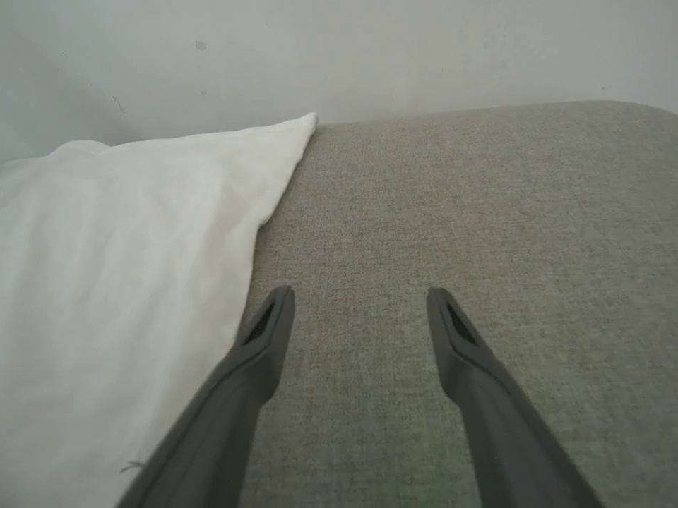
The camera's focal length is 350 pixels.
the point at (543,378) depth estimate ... 11.2cm
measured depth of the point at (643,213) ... 16.6cm
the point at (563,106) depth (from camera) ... 28.1cm
